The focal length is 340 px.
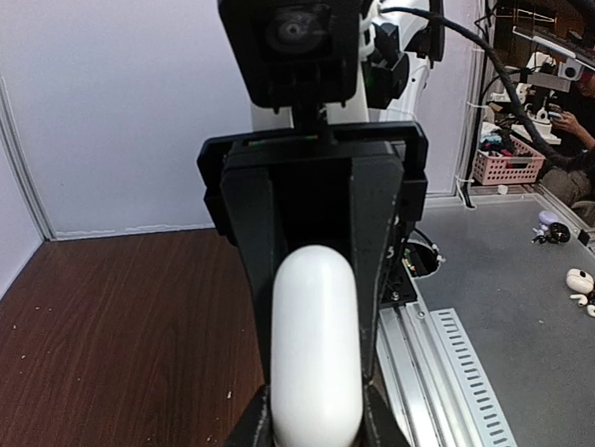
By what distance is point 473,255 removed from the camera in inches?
20.92

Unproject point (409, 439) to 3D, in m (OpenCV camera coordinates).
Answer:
(0.117, 0.228, 0.291)

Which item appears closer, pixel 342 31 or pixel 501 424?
pixel 342 31

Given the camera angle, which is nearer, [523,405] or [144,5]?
[523,405]

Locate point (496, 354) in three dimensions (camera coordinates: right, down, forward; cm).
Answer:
(25.9, 17.1, 36.2)

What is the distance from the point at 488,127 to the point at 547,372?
0.778 metres

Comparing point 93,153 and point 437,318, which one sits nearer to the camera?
point 437,318

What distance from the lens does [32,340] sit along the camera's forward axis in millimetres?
414

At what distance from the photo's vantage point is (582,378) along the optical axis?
0.298 metres

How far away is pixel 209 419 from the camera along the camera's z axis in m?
0.329

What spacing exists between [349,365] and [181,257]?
1.821ft

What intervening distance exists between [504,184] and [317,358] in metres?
0.857

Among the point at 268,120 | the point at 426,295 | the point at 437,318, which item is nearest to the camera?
the point at 268,120

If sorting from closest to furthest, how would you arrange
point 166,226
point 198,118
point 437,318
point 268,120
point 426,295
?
point 268,120 → point 437,318 → point 426,295 → point 198,118 → point 166,226

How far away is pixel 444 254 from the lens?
540mm

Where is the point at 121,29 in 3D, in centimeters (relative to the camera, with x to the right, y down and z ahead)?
(-32.9, -35.6, 49.4)

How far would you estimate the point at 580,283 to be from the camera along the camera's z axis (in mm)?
412

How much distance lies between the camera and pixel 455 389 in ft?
1.093

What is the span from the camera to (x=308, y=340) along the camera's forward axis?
0.256ft

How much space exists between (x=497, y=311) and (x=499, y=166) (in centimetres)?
45.1

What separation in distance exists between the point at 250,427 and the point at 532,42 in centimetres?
63.2

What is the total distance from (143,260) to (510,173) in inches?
34.02

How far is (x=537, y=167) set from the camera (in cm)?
73.1
